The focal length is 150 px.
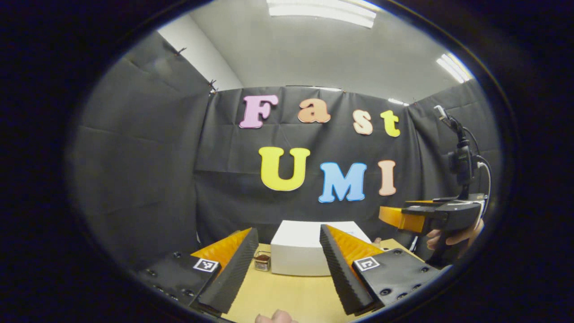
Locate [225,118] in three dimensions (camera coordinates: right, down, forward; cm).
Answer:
(-49.4, -42.7, 101.4)

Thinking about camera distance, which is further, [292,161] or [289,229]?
[292,161]

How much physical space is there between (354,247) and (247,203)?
954mm

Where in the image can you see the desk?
[287, 295]

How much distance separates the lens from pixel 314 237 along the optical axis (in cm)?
56.9

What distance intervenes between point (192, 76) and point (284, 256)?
148.3 centimetres

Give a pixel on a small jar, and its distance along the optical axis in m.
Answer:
(262,262), 0.538 m

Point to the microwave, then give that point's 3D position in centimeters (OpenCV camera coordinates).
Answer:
(309, 253), at (9.0, 41.7, 48.5)

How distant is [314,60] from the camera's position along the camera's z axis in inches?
64.11

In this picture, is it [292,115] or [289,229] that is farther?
[292,115]

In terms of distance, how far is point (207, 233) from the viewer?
86.6 centimetres

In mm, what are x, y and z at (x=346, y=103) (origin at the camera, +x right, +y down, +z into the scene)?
(519, -620, 1081)

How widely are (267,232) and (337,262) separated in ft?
3.286

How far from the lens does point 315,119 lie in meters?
1.047

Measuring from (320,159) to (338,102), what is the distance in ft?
1.976

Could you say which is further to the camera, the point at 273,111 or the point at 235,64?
the point at 235,64

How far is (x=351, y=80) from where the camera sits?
1.948 meters

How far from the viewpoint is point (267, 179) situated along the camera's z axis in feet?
3.189

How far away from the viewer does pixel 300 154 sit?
101.7 cm

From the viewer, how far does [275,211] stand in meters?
0.949
